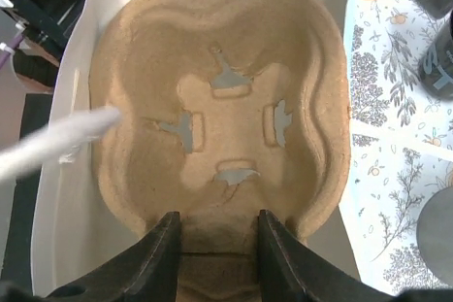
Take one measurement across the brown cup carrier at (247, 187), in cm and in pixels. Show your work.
Physical size ≈ 9.3 cm
Endpoints: (103, 196), (346, 182)
Apparent size = √((346 - 103)² + (196 - 182)²) = 243 px
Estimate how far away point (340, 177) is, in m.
0.14
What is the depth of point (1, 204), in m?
0.40
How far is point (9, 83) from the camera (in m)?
0.43
